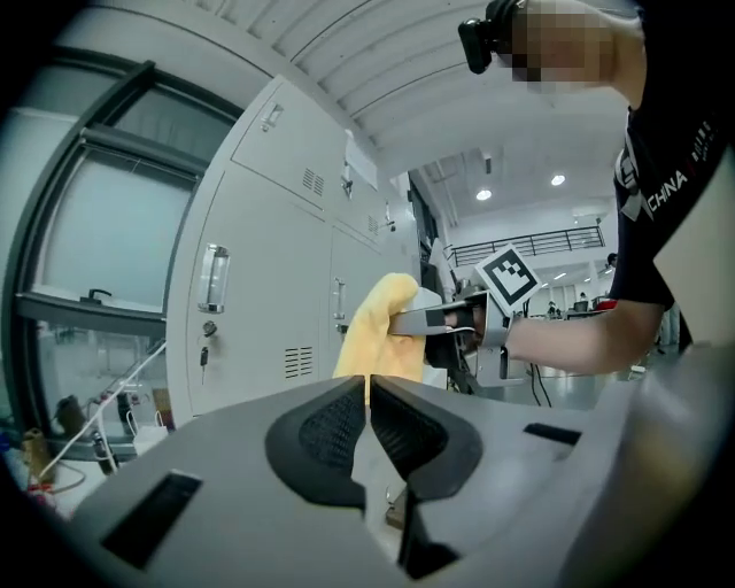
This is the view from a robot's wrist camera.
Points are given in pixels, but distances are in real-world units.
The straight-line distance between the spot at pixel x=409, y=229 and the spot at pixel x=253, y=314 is 97 cm.
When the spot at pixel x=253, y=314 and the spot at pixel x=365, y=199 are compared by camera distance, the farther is the spot at pixel x=365, y=199.
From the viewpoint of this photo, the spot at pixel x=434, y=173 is 438 cm away.
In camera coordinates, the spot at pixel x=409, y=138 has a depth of 143 cm.
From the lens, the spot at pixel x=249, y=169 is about 28 cm away.
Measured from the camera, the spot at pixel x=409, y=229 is 102 cm away.
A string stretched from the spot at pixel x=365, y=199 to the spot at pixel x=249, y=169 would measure 45 cm.
